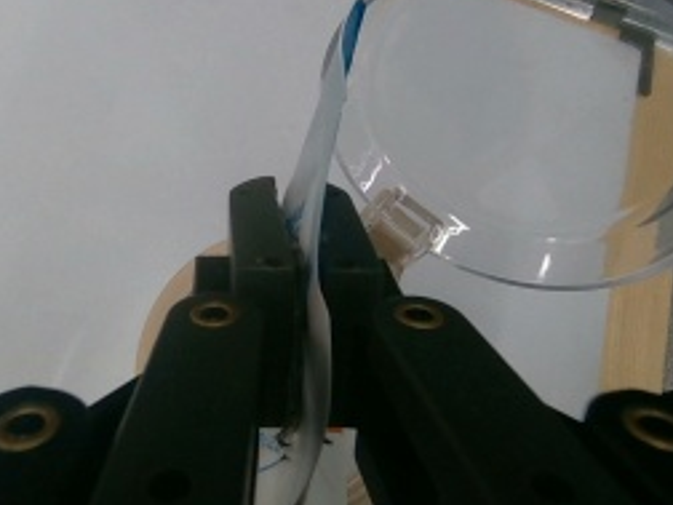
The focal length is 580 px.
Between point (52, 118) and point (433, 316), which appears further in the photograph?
point (52, 118)

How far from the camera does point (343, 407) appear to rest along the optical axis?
0.089 m

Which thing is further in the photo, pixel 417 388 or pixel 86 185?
pixel 86 185

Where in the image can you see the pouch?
[316, 148]

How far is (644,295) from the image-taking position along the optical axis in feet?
0.999

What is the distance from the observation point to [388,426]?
7.8 cm

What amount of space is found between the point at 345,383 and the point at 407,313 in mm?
15

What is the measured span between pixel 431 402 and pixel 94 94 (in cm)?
24.1

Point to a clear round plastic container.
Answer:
(562,108)

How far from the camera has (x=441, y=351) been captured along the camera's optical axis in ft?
0.245

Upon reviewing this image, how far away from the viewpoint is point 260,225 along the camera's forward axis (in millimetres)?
99

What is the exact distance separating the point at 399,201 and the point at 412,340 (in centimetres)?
7.6

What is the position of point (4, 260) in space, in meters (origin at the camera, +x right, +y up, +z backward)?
(-0.139, -0.003, -0.225)

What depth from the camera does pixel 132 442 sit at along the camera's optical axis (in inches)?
2.15

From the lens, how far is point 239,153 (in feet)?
0.872

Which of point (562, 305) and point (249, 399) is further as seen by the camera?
point (562, 305)

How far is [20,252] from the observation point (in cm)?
22.8

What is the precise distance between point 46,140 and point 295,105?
11.7 cm

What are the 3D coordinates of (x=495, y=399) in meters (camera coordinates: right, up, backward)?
(0.017, -0.016, -0.067)
